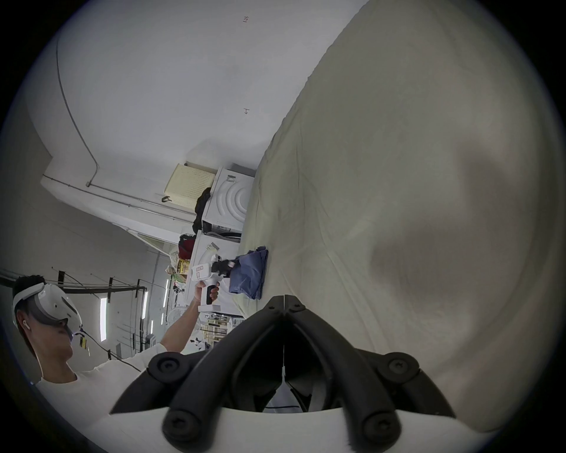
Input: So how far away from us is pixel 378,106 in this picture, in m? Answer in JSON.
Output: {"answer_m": 0.179}
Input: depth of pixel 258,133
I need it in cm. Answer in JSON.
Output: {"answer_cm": 120.8}
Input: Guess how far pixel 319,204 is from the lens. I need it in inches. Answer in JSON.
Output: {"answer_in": 11.5}
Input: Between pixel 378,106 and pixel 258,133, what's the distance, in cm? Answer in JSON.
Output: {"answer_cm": 122.8}
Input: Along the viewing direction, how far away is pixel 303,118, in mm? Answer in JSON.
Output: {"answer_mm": 513}
